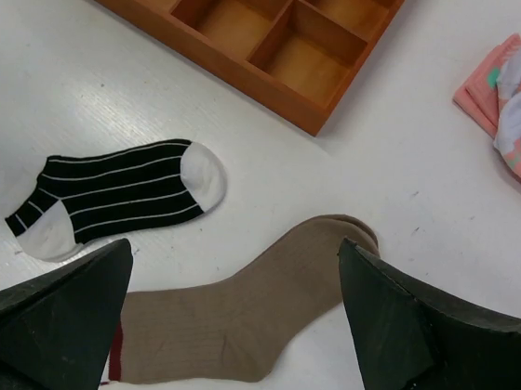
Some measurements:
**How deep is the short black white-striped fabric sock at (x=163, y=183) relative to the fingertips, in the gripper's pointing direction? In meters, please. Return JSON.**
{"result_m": 0.153}

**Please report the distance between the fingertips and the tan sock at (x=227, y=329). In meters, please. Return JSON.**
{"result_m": 0.201}

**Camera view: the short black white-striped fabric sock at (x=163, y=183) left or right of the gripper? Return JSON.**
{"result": "left"}

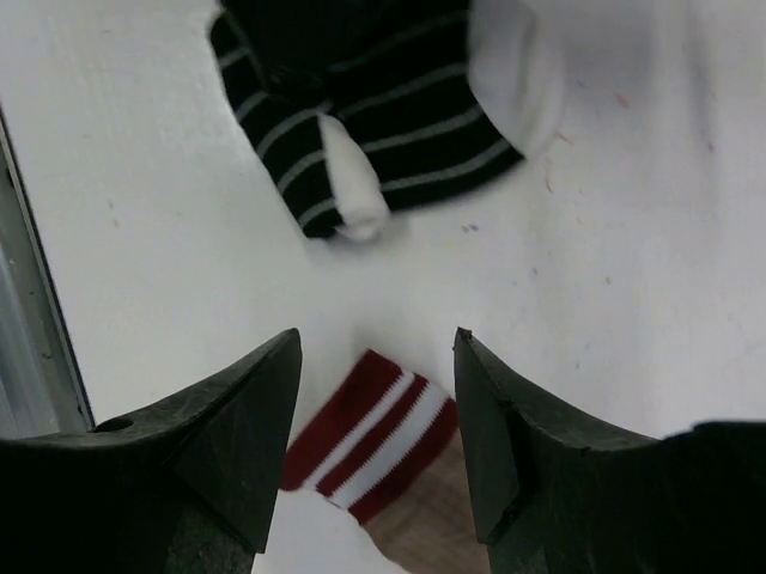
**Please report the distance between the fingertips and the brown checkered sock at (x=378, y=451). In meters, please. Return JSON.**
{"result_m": 0.078}

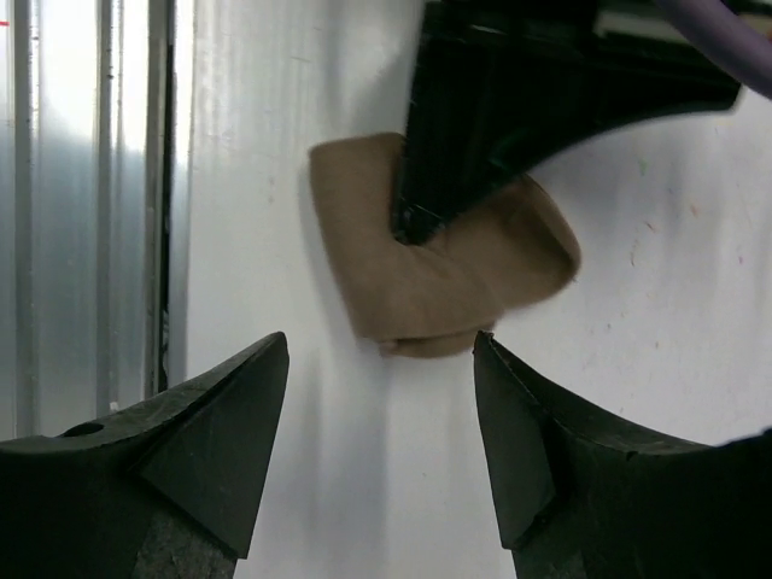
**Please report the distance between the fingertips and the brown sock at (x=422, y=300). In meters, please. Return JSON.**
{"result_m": 0.047}

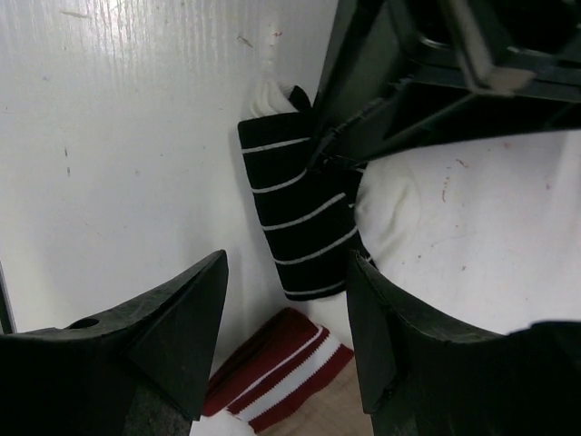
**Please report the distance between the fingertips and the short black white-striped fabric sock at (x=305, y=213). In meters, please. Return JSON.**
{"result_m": 0.021}

